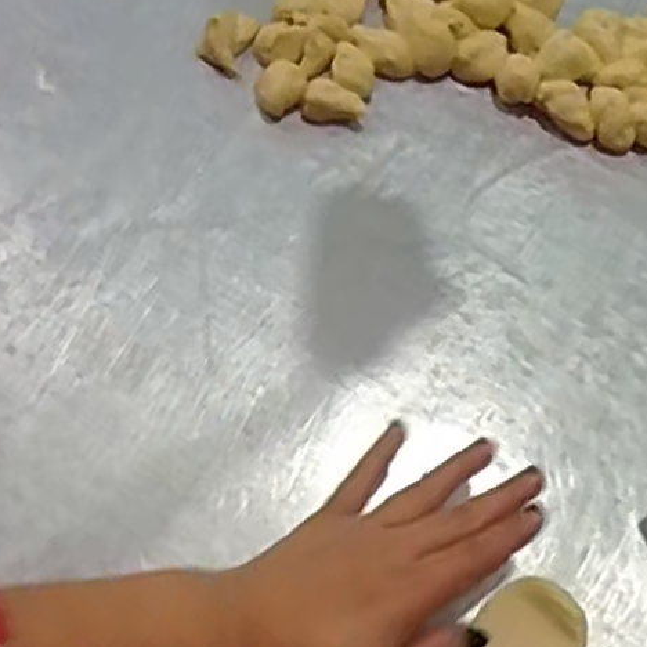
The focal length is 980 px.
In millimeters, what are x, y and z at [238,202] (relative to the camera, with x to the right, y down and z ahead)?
(-51, -72, 580)

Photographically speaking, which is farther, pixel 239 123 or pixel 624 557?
pixel 239 123

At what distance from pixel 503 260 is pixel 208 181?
0.180 m

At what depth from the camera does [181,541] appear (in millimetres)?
498

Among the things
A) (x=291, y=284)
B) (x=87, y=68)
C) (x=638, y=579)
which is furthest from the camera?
(x=87, y=68)

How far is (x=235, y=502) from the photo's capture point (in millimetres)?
511

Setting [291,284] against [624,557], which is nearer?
[624,557]

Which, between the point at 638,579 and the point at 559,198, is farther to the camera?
the point at 559,198

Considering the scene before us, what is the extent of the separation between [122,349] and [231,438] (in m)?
0.080

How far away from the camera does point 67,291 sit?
21.74 inches

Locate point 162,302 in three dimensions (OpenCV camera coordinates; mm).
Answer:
(-91, -12, 552)

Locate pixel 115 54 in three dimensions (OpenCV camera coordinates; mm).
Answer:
(-134, -174, 622)

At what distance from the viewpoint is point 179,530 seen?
500 millimetres

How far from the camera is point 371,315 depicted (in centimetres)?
55.8

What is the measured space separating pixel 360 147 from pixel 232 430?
19.7 centimetres

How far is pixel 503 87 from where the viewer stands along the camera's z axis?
619mm

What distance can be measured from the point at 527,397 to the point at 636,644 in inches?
5.18

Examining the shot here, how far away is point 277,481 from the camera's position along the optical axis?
0.516m

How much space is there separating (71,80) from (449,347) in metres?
0.293

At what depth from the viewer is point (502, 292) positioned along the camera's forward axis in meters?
0.568

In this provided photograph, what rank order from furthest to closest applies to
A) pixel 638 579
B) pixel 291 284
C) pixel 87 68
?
pixel 87 68 → pixel 291 284 → pixel 638 579

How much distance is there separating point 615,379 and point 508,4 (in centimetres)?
25.1

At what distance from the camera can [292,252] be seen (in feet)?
1.874
